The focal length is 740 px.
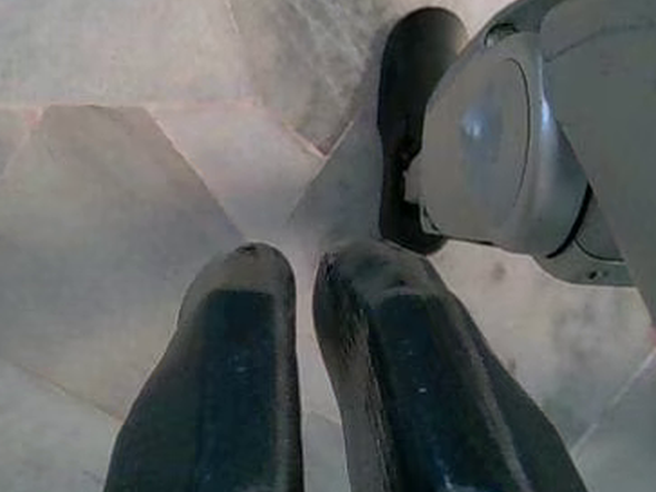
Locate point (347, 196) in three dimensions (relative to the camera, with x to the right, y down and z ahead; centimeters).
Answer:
(1.6, -4.2, 62.4)

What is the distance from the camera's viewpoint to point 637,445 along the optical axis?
681mm

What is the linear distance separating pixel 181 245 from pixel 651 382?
0.42m

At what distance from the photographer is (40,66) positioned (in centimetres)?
59.6

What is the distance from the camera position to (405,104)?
584 mm

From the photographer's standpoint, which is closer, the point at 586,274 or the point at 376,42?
the point at 586,274

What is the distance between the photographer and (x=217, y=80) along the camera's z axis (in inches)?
23.77

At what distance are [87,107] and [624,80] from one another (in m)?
0.50

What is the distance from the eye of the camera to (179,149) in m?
0.61

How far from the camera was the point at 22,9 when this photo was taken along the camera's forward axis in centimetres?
58.8

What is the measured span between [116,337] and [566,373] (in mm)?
395

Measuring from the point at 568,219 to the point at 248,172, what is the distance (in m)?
0.40

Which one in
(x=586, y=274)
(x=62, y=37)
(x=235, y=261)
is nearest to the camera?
(x=235, y=261)

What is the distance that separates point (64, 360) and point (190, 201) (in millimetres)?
186

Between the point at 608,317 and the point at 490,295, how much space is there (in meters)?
0.10

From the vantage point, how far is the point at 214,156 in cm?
61.4

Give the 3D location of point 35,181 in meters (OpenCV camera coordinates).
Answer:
(-0.252, -0.055, 0.613)

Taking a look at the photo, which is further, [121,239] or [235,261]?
[121,239]

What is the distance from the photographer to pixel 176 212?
0.62 m

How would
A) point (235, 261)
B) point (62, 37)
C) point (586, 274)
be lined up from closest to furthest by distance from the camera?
point (235, 261) < point (586, 274) < point (62, 37)

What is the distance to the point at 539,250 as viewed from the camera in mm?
261

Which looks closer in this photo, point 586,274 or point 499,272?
point 586,274

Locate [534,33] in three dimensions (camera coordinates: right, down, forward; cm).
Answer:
(6.8, -7.0, 24.7)
